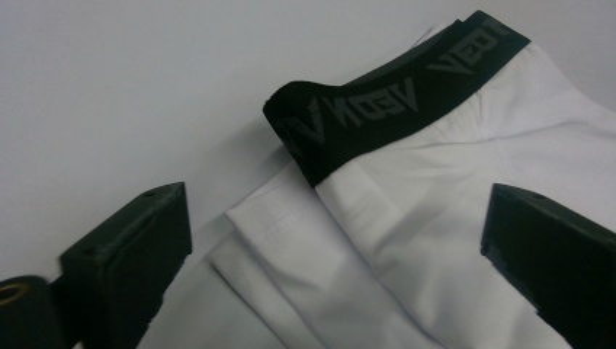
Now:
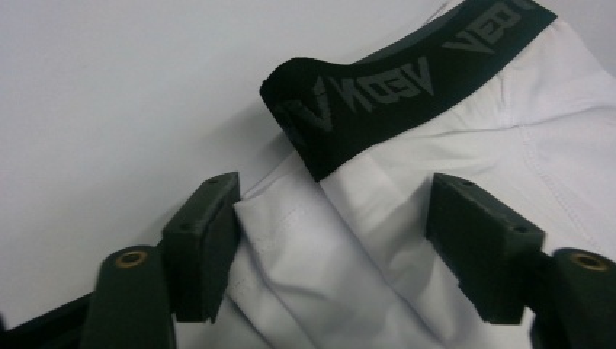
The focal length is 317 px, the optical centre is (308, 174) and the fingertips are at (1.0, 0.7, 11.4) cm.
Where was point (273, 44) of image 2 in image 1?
[276, 67]
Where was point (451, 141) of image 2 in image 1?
[432, 152]
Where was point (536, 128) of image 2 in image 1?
[511, 141]
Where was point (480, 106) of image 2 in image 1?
[460, 122]
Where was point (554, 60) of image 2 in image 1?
[528, 80]
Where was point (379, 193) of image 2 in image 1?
[367, 197]
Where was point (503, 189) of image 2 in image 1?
[480, 196]
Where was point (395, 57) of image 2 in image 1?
[384, 78]
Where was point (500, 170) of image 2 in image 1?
[476, 179]
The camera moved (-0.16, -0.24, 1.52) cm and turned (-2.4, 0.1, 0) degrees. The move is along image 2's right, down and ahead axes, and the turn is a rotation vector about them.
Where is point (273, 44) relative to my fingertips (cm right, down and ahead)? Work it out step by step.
In image 1: (276, 67)
Lens distortion: small
With the camera's turn undone = (276, 67) rotated by (2.4, -0.1, 0) degrees = (275, 52)
Shift in y = 52 - 44 = 8 px, too small to triangulate
Estimated depth ≈ 15.3 cm
Right of the camera = (x - centre x) * depth / focal length = (273 - 308) * 15.3 / 317 = -1.7 cm
Down from the camera = (y - centre y) * depth / focal length = (44 - 174) * 15.3 / 317 = -6.3 cm
Offset = (right, down, depth) - fingertips = (-1.7, -6.3, 15.3) - (1.0, 0.7, 11.4) = (-2.7, -7.0, 3.9) cm
Between the fingers? no
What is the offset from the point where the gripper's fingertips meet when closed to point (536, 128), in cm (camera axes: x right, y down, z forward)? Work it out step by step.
In image 1: (511, 141)
Lens distortion: small
With the camera's turn undone = (511, 141) rotated by (2.4, -0.1, 0) degrees = (511, 128)
Shift in x = 511 - 536 = -25 px
Pixels from centre = 511 - 308 = 203 px
Depth = (focal length * move right - pixels from centre * move ahead) / shift = (317 * (-0.16) - 203 * 1.52) / (-25) = (-50.72 - 308.56) / (-25) = -359.28 / (-25) = 14.4 cm
Right of the camera = (x - centre x) * depth / focal length = (536 - 308) * 14.4 / 317 = 10.4 cm
Down from the camera = (y - centre y) * depth / focal length = (128 - 174) * 14.4 / 317 = -2.1 cm
Offset = (right, down, depth) - fingertips = (10.4, -2.1, 14.4) - (1.0, 0.7, 11.4) = (9.4, -2.8, 3.0) cm
Between the fingers? no
